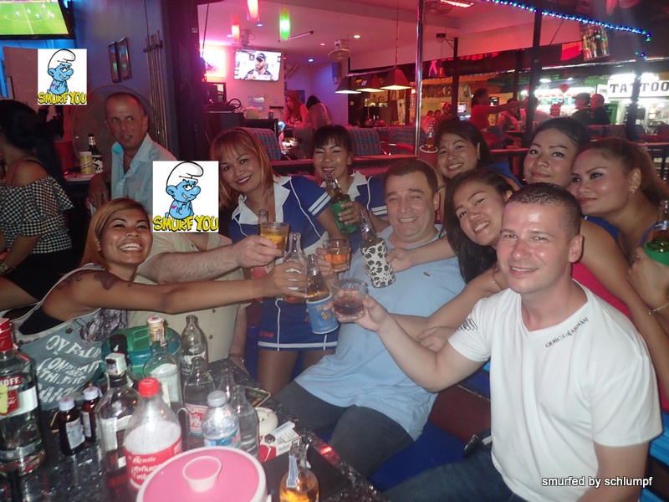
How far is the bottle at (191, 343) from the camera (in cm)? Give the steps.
Edge pixels: (187, 316), (189, 374)
Actual size ≈ 15.1 cm
Size in the image = √((189 - 187)² + (374 - 316)²) = 58 px
Focal length ≈ 480 px
Distance = focal length × actual size / size in the image = 480 × 15.1 / 58 = 125.0 cm
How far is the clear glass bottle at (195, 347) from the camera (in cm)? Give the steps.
Edge pixels: (187, 316), (189, 374)
Actual size ≈ 15.1 cm
Size in the image = √((189 - 187)² + (374 - 316)²) = 58 px
Distance = focal length × actual size / size in the image = 480 × 15.1 / 58 = 125.0 cm
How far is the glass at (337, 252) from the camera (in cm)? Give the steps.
Edge pixels: (337, 237), (337, 272)
Actual size ≈ 9.9 cm
Size in the image = 272 - 237 = 35 px
Distance = focal length × actual size / size in the image = 480 × 9.9 / 35 = 135.8 cm
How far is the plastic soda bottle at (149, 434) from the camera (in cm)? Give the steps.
Edge pixels: (153, 377), (134, 490)
Actual size ≈ 19.3 cm
Size in the image = √((153 - 134)² + (490 - 377)²) = 115 px
Distance = focal length × actual size / size in the image = 480 × 19.3 / 115 = 80.6 cm
